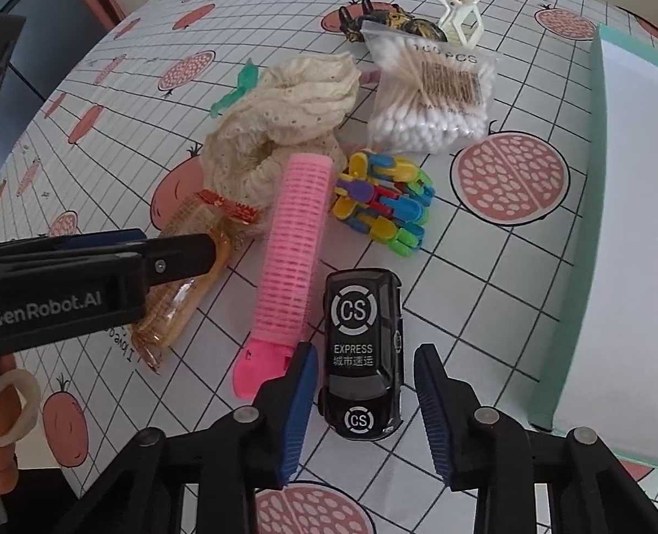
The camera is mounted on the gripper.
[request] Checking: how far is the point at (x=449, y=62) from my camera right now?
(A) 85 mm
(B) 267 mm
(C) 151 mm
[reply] (C) 151 mm
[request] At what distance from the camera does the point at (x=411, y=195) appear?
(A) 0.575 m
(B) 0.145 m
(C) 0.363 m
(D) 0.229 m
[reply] (B) 0.145 m
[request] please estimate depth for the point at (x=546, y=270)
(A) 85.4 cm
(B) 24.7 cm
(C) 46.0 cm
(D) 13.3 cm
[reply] (D) 13.3 cm
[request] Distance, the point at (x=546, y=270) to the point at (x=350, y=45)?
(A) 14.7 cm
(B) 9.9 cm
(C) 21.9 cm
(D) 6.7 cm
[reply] (C) 21.9 cm
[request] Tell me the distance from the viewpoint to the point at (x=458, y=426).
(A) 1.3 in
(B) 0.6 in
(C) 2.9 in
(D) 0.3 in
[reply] (C) 2.9 in
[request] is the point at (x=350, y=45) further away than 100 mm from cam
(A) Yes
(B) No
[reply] (A) Yes
